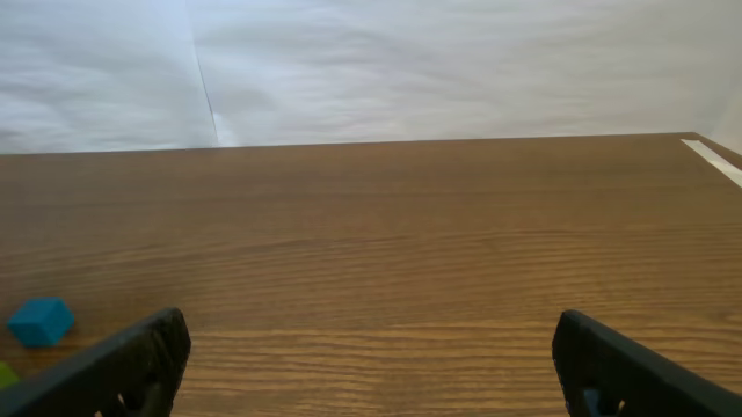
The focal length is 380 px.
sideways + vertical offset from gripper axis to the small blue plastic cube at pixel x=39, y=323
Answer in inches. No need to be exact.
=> It's 10 in to the left and 6 in down.
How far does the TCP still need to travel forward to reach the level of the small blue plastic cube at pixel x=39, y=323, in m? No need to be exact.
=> Looks like 0.14 m.
